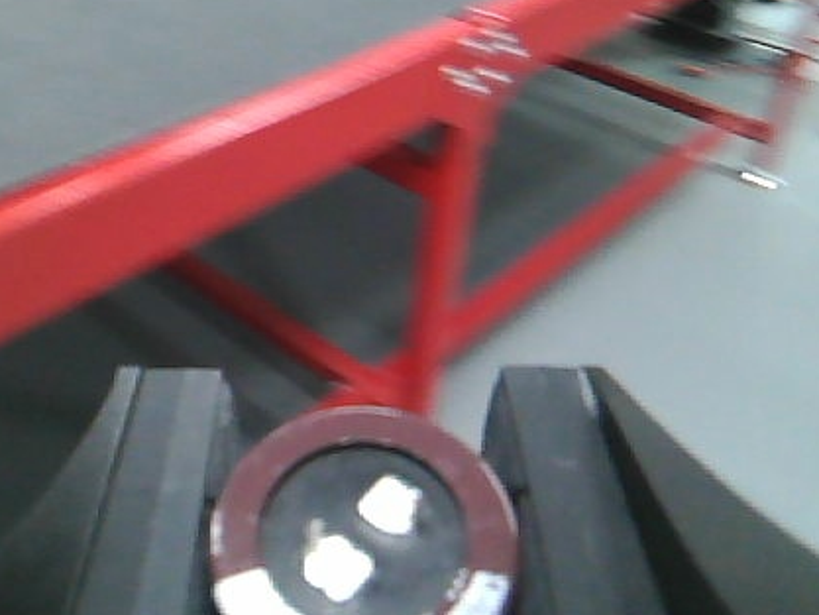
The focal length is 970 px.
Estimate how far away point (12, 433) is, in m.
1.85
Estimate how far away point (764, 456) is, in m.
2.04
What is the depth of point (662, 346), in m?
2.31
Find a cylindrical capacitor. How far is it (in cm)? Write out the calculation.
Pixel: (364, 541)
Endpoints: (211, 541), (517, 541)
Apparent span = 517 - 211 = 306 px
Actual span ~ 2.9 cm
Depth = focal length * actual span / apparent span = 970 * 2.9 / 306 = 9.2 cm
